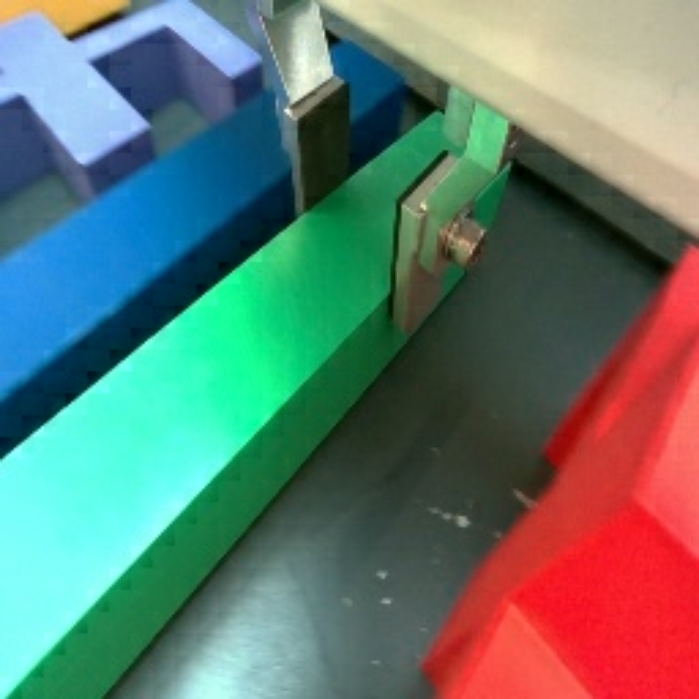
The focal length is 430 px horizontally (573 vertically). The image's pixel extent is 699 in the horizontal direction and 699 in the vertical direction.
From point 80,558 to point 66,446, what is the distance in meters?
0.023

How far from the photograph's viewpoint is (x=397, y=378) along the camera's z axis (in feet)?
0.547

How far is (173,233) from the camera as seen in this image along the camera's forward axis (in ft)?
0.463

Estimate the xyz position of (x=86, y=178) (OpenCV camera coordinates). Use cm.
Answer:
(-10.3, -5.1, 17.0)

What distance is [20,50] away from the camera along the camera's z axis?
0.642 feet

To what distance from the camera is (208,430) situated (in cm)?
11.2

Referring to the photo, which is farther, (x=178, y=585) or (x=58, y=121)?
(x=58, y=121)

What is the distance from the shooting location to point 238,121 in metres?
0.171

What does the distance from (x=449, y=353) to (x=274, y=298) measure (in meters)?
0.077

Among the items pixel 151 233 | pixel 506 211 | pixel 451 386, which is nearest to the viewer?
pixel 151 233

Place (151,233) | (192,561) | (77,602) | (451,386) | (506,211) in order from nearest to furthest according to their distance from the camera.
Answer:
1. (77,602)
2. (192,561)
3. (151,233)
4. (451,386)
5. (506,211)

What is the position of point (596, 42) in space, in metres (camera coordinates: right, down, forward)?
(0.034, -0.031, 0.057)

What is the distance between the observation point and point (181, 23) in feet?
0.713

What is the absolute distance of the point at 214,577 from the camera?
130mm

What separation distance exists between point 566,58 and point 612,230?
187 mm

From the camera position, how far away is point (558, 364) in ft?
0.572

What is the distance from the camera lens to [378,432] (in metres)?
0.156

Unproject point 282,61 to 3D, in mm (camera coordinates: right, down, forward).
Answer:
(-19, -69, 136)

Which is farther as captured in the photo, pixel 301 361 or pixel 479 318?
pixel 479 318

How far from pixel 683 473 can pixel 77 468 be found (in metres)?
0.118

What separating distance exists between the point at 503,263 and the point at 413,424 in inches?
3.22

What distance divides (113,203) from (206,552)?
0.308ft

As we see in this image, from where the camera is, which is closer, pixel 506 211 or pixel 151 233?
pixel 151 233
